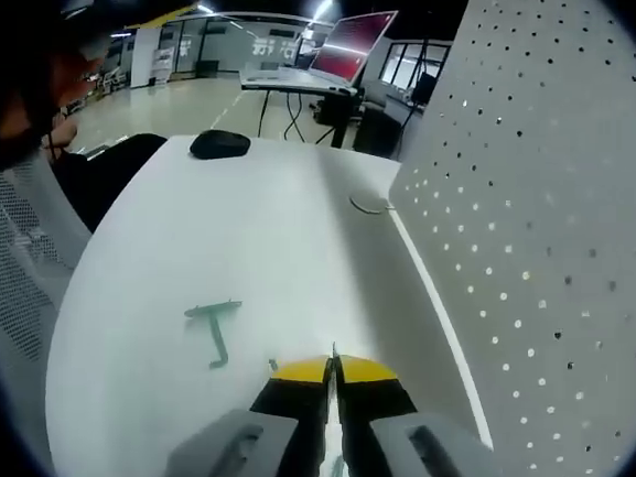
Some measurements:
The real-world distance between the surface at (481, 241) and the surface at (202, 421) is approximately 24.9 cm.
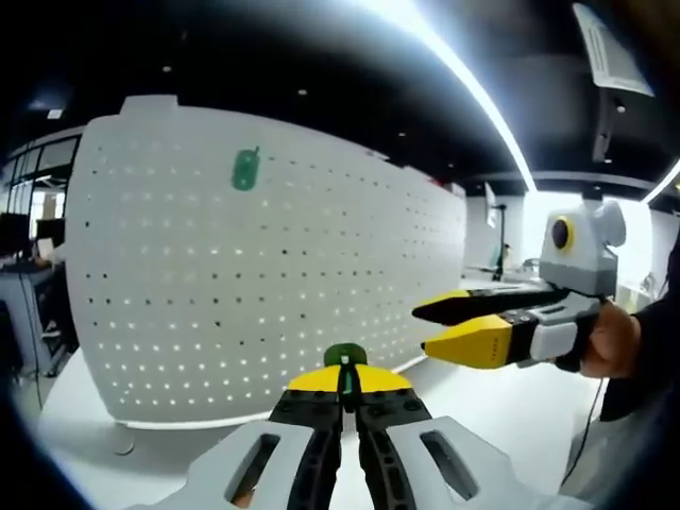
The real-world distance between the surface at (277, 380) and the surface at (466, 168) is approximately 478.8 cm.
